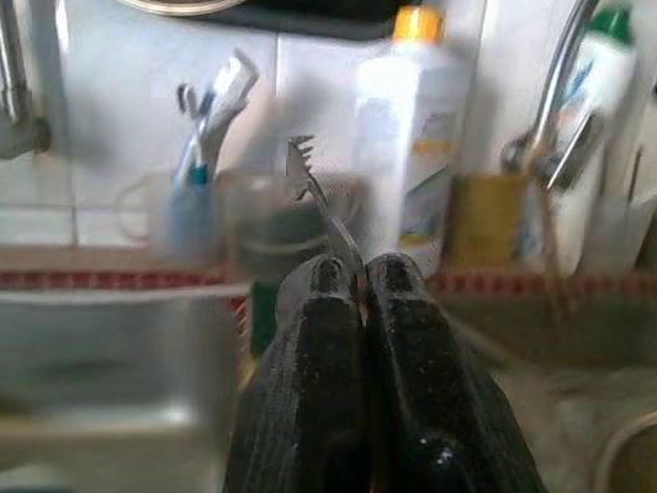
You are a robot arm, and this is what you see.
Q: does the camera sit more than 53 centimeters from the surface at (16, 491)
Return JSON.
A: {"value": false}
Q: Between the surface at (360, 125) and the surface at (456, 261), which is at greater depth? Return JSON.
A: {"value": "surface at (456, 261)"}
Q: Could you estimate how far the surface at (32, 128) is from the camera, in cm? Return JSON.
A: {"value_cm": 39.5}
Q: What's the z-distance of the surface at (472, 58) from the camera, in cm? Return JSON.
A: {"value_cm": 47.1}
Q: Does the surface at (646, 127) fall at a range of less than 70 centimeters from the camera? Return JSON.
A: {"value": true}
